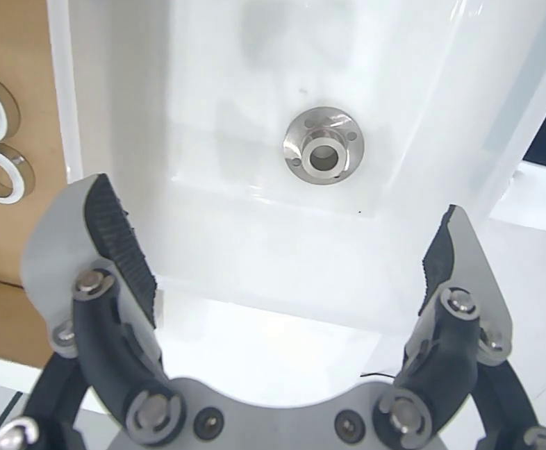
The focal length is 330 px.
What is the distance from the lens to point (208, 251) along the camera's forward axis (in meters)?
0.293

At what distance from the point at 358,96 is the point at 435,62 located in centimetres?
5.1

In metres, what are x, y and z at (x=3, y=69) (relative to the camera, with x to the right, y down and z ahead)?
(-0.195, -0.111, 0.223)

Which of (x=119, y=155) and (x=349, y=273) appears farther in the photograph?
(x=349, y=273)

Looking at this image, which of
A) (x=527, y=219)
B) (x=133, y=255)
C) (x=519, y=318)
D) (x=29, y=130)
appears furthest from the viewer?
(x=519, y=318)

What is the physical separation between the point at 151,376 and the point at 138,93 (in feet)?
0.558

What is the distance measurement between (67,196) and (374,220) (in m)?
0.219

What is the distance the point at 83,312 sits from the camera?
75mm

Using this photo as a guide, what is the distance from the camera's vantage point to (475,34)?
0.183 metres

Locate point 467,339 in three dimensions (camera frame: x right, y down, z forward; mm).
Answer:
(44, 26, 76)

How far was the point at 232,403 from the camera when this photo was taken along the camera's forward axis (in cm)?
6.5

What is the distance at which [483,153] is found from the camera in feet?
0.730

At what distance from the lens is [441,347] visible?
0.248 feet

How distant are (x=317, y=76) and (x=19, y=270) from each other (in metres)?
0.348

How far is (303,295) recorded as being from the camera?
31.1 centimetres

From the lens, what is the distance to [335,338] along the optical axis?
13.80 inches

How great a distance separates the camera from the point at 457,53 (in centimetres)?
19.0

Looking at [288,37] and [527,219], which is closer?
[288,37]

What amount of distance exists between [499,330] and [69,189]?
0.394 feet

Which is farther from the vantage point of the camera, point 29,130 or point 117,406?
point 29,130

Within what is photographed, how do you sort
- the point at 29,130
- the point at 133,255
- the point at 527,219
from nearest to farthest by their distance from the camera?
the point at 133,255 → the point at 29,130 → the point at 527,219

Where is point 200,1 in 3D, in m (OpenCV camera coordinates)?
(-0.044, -0.135, 0.186)
